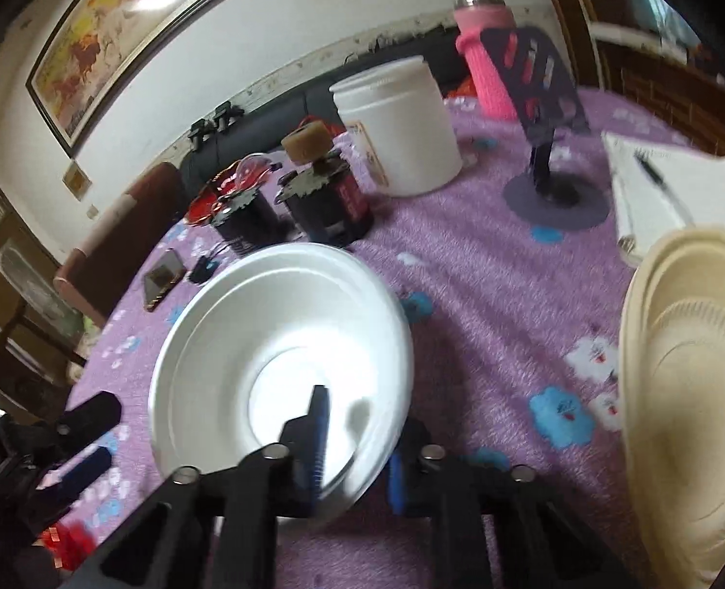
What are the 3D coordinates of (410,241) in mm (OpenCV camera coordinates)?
(32, -36, 198)

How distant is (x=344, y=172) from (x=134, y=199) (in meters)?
1.564

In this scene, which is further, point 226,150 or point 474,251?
point 226,150

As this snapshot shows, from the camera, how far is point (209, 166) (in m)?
1.250

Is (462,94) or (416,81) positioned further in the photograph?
(462,94)

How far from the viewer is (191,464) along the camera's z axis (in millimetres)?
107

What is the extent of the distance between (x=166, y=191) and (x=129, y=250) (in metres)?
0.454

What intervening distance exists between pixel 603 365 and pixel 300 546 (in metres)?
0.157

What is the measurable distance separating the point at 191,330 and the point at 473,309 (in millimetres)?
151

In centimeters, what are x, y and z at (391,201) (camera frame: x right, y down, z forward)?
(2.5, -7.9, 24.3)

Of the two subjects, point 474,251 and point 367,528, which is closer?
point 367,528

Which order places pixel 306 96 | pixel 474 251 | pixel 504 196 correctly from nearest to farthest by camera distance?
pixel 474 251 → pixel 504 196 → pixel 306 96

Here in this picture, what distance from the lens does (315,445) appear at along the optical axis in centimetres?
8.1

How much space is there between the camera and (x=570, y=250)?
5.63 inches

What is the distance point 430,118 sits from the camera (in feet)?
0.634

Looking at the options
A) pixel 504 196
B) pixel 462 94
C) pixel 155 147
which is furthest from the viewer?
pixel 155 147

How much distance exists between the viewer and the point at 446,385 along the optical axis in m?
0.125

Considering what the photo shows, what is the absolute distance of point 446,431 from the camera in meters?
0.112

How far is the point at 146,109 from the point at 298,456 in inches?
79.71

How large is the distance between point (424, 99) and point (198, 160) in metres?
1.485

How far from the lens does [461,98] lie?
36.7 centimetres

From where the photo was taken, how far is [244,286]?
0.151 m

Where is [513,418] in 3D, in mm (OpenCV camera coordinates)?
(62, 49, 103)
